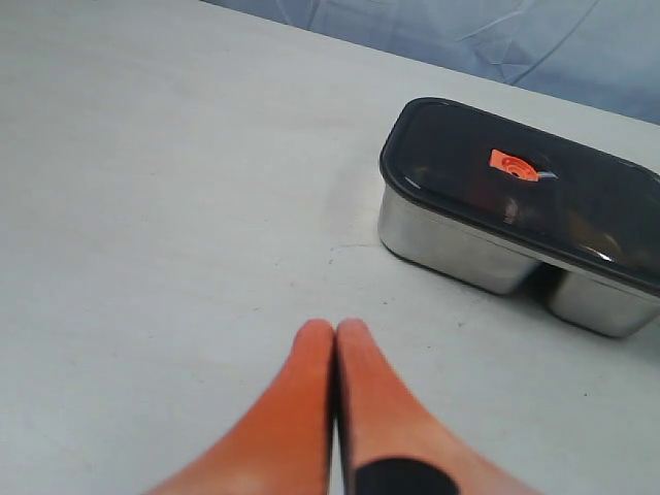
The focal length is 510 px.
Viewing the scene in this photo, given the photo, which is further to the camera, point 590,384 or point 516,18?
point 516,18

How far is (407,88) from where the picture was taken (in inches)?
22.86

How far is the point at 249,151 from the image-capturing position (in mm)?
424

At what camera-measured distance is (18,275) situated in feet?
0.948

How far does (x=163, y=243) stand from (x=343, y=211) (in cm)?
13.5

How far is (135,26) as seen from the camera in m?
0.553

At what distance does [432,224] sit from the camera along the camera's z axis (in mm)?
316

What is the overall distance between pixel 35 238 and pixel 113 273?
55mm

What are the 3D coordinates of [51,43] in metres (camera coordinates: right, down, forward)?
(-0.264, -0.172, 0.489)

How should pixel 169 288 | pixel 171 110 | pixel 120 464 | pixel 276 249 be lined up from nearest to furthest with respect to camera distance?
pixel 120 464 < pixel 169 288 < pixel 276 249 < pixel 171 110

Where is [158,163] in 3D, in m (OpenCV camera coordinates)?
(-0.130, -0.047, 0.389)

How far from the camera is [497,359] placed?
1.026 feet

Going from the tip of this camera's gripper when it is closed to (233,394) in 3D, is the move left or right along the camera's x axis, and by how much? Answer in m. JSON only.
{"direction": "left", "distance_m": 0.050}

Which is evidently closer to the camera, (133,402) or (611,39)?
(133,402)

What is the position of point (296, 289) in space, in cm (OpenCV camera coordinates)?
(-2.0, 4.1, 32.1)

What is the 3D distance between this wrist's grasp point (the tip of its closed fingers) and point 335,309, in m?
0.197

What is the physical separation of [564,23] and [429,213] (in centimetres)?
49.3

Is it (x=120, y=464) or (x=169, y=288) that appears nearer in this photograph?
(x=120, y=464)

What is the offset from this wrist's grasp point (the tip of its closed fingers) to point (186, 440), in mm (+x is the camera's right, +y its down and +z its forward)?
(-68, 69, 120)

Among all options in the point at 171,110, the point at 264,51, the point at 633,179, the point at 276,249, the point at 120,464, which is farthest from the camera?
the point at 264,51

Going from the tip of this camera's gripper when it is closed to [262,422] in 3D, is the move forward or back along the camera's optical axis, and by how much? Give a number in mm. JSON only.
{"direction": "back", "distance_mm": 44}

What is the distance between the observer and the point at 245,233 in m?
0.350

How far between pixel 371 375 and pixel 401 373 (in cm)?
21.2

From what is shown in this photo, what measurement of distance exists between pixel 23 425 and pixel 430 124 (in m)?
0.306

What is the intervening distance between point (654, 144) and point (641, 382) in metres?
0.383

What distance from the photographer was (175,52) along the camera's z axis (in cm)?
52.9

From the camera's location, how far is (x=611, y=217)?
0.336 meters
